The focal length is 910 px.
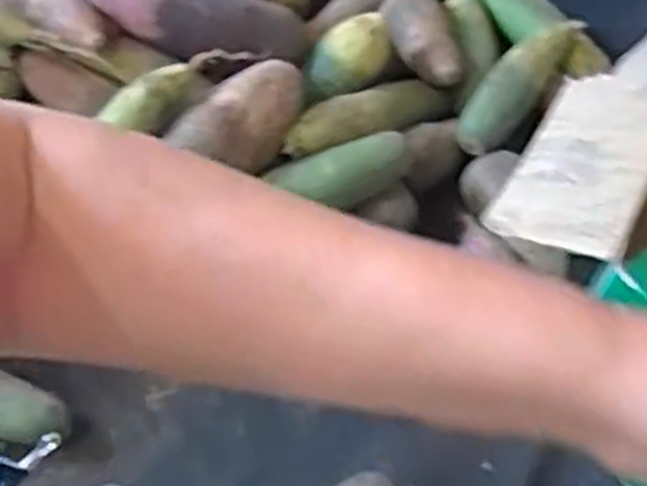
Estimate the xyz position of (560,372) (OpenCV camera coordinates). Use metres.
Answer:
(0.067, 0.036, 0.257)

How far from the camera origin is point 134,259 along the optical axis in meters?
0.274

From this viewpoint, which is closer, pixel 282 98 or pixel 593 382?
pixel 593 382

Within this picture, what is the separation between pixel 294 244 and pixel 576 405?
0.095 meters

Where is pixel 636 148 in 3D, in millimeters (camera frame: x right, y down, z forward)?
(210, -63, 608)

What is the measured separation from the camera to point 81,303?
281 millimetres

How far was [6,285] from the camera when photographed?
0.279 m

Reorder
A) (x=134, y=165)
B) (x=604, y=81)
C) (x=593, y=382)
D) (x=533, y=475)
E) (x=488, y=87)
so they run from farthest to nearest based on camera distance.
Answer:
(x=488, y=87) → (x=533, y=475) → (x=604, y=81) → (x=134, y=165) → (x=593, y=382)

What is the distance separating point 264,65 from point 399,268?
1.871ft

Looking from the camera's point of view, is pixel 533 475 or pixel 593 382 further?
pixel 533 475

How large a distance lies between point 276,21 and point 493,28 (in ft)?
0.798

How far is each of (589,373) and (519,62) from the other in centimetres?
67.9

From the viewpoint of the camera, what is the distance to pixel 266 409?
2.587ft

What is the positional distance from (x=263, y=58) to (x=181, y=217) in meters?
0.575

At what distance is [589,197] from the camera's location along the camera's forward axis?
1.949 feet

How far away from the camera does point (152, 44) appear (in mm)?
836

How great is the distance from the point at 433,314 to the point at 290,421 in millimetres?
536

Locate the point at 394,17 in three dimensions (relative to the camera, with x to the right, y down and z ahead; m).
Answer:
(0.071, -0.226, 0.910)

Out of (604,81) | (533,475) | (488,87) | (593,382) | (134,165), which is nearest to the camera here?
(593,382)

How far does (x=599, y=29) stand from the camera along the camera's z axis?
3.346ft

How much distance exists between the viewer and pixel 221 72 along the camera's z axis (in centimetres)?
81.4

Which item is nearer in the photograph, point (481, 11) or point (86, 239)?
point (86, 239)

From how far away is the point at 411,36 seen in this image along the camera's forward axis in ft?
2.990
